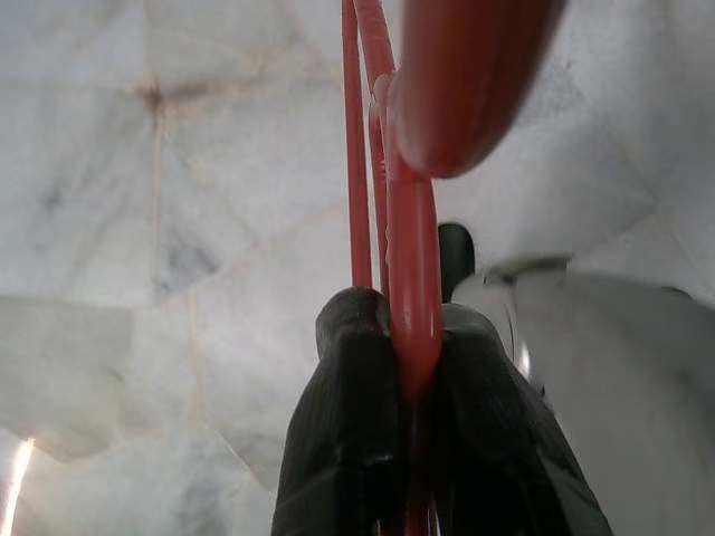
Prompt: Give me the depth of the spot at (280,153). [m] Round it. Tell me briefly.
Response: Measured from the camera, the spot at (280,153) is 0.63 m away.

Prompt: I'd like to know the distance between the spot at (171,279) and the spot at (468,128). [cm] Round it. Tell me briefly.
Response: Taking depth into account, the spot at (171,279) and the spot at (468,128) are 67 cm apart.

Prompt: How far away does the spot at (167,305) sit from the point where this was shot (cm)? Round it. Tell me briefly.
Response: The camera sees the spot at (167,305) at a depth of 67 cm.

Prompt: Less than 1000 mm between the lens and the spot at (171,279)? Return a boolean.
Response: true

